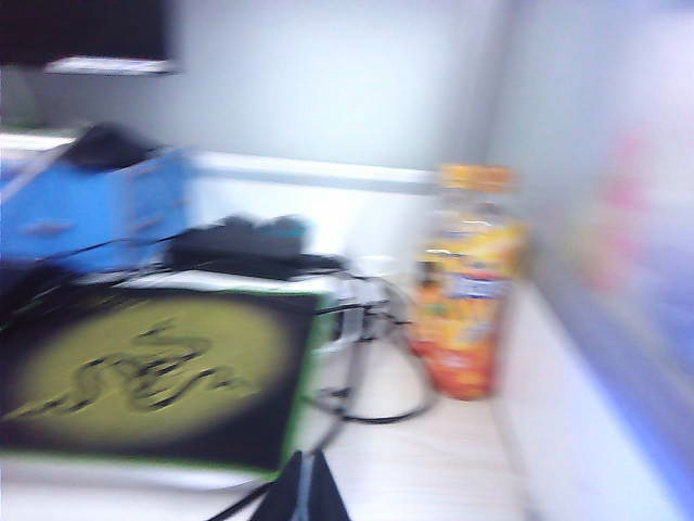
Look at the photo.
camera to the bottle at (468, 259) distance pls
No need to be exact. 45 cm
